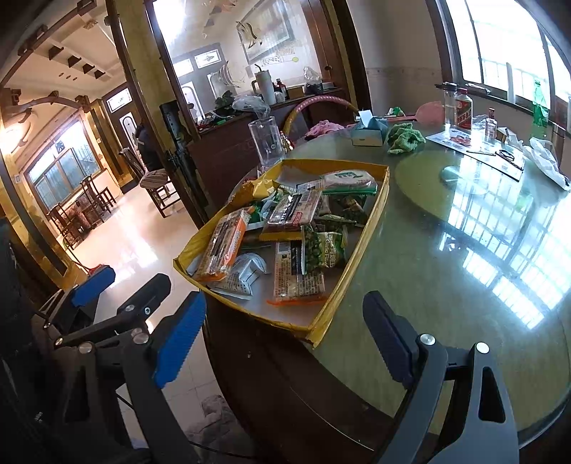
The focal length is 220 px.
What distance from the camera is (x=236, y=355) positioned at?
23.4 cm

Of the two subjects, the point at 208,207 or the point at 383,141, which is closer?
the point at 383,141

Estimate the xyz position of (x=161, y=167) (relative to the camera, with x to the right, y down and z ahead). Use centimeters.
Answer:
(-124.9, -69.2, 193.8)

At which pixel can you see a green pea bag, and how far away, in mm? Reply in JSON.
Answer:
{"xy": [326, 246], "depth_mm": 231}

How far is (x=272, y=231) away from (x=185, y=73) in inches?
54.70

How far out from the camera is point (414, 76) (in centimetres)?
117.1

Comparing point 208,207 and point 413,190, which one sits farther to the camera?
point 208,207

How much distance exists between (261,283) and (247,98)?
4.496ft

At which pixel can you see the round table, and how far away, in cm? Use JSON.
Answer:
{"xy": [446, 286], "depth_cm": 22.1}

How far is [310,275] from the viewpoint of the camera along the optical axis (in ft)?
0.765

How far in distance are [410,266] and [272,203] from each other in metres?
0.226

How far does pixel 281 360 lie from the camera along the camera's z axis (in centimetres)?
21.6

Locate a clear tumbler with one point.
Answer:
(265,140)

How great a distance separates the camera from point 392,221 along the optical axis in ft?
1.077

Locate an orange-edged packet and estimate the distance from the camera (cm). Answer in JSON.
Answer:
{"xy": [222, 246], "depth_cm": 28.0}

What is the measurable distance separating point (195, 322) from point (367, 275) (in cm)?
23.4

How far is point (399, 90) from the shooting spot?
1388mm

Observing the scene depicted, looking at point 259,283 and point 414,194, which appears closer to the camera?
point 259,283

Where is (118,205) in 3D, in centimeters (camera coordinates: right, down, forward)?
(-341.1, -61.7, 357.6)

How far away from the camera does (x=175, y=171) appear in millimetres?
1212

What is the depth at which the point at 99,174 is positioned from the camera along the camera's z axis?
11.178 ft
